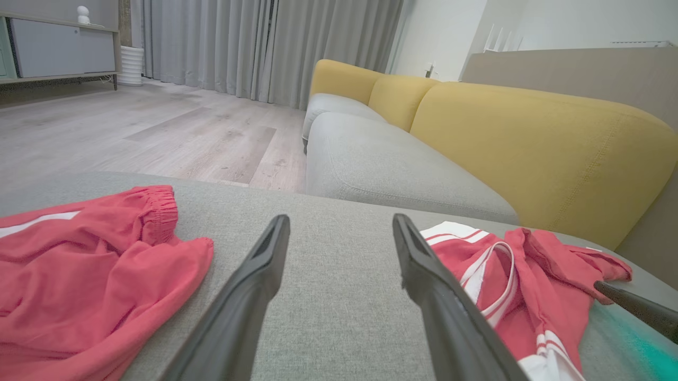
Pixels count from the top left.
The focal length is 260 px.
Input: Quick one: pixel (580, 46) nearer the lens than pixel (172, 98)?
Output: yes
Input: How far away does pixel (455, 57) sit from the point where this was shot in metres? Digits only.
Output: 1.80
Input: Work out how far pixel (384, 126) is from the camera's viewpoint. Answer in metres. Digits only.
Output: 1.39
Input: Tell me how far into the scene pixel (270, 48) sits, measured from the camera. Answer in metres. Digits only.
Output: 3.12
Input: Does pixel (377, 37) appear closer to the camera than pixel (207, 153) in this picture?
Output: no
